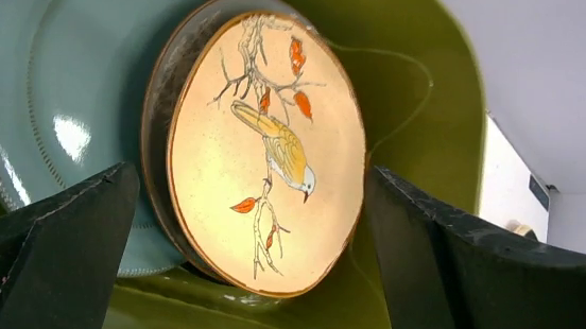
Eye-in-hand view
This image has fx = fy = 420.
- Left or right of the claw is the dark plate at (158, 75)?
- left
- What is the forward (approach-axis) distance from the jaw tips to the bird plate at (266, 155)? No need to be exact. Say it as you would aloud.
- nine centimetres
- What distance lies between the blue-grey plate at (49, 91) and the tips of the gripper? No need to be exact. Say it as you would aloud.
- twelve centimetres
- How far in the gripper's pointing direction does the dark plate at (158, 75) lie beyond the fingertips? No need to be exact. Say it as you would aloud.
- ten centimetres
